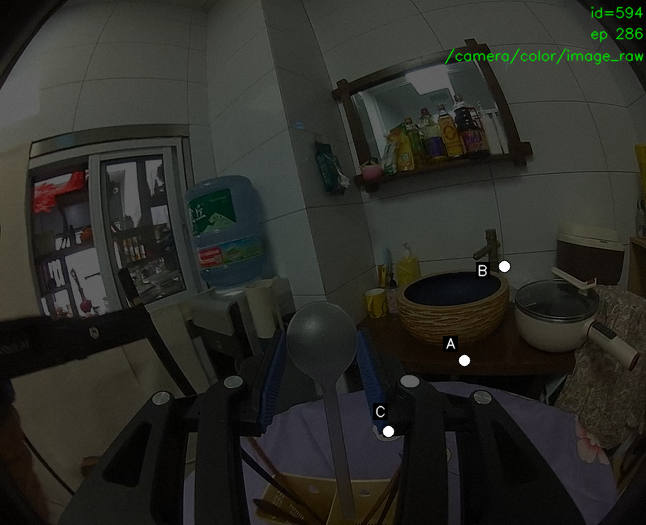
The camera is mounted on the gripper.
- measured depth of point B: 80.2 centimetres.
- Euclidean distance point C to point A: 63.9 centimetres.
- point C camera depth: 6.5 centimetres.
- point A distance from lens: 55.8 centimetres.
